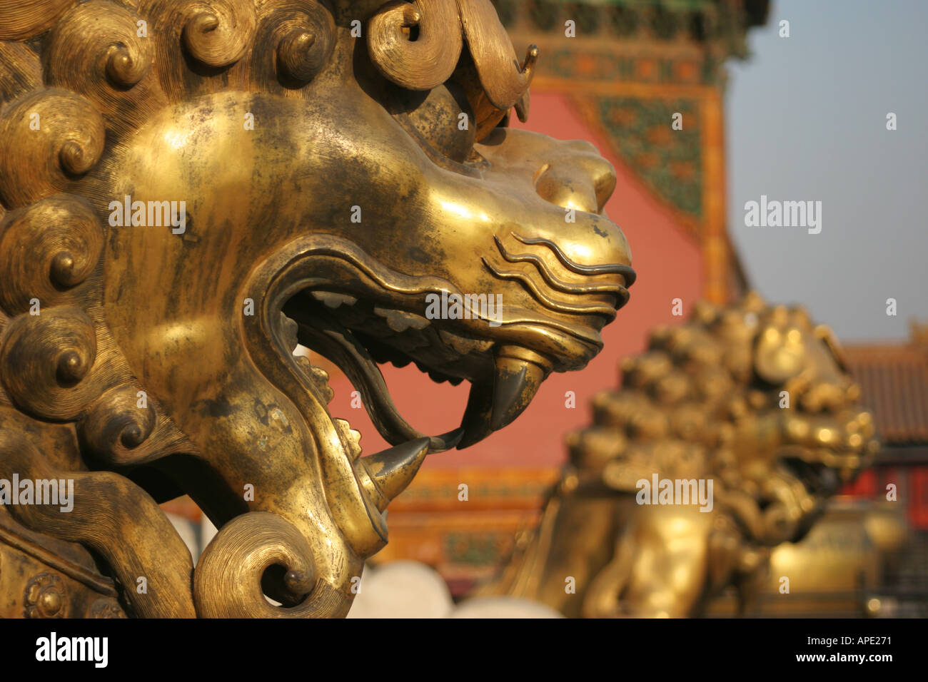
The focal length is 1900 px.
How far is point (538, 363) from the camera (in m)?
1.63
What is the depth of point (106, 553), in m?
1.54
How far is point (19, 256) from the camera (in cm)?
149.1
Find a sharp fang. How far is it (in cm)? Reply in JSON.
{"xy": [503, 392], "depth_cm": 162.8}
